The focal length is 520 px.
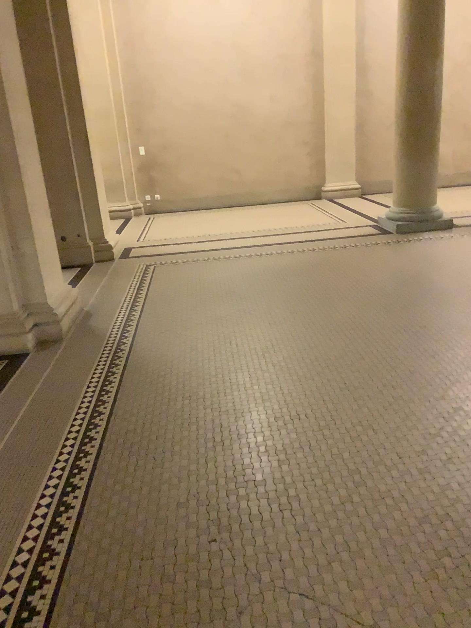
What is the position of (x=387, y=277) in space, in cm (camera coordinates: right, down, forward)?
(141, -28, 481)

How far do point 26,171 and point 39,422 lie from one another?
1.89 metres

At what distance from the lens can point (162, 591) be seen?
1659 millimetres

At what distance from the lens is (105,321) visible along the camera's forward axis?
13.7ft

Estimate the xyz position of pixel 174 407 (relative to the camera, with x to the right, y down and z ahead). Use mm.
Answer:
(-324, 538, 2805)

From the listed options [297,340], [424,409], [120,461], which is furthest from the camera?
[297,340]

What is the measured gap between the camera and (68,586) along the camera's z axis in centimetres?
172

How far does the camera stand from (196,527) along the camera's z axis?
1.92m

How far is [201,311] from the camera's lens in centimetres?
424

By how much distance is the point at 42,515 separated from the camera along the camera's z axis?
2.05 m

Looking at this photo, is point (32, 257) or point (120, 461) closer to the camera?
point (120, 461)

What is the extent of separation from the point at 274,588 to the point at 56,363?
230cm

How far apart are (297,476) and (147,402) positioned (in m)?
1.05

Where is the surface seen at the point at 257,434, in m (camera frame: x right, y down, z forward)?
(0.11, 0.61, 2.49)

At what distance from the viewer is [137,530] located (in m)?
1.93

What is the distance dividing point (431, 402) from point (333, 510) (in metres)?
0.96

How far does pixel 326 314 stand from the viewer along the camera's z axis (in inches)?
156

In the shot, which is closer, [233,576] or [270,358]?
[233,576]

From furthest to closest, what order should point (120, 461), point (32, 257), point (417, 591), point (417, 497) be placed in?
point (32, 257), point (120, 461), point (417, 497), point (417, 591)

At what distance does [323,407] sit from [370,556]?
993 mm

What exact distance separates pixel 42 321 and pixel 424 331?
272cm

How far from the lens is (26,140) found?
145 inches

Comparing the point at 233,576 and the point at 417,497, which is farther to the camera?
the point at 417,497
